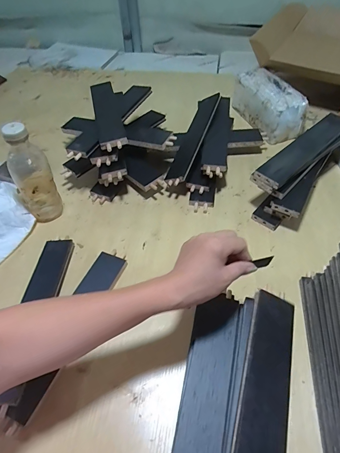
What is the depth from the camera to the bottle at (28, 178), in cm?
58.6
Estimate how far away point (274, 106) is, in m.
0.780
